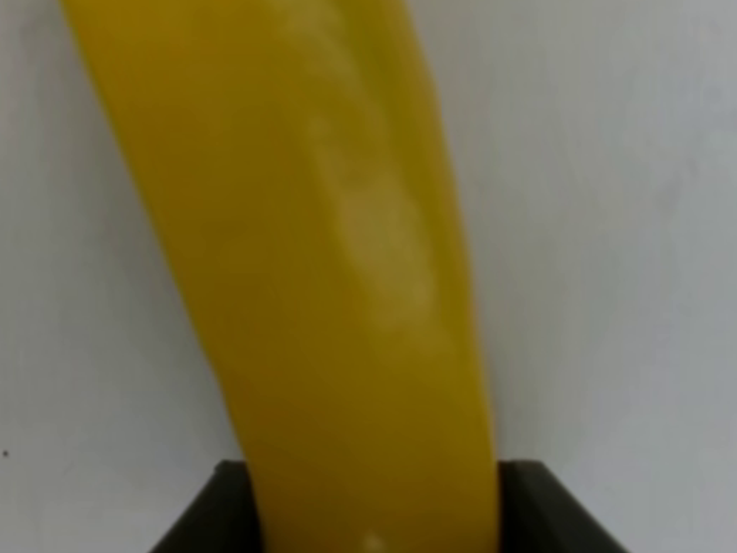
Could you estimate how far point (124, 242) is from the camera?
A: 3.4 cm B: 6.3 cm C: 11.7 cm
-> C
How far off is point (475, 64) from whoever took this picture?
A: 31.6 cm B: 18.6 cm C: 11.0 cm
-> C
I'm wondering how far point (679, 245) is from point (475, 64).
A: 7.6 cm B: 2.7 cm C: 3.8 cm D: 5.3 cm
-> C
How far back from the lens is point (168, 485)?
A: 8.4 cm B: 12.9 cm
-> B
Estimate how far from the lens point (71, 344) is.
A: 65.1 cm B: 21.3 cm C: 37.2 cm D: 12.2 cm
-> D
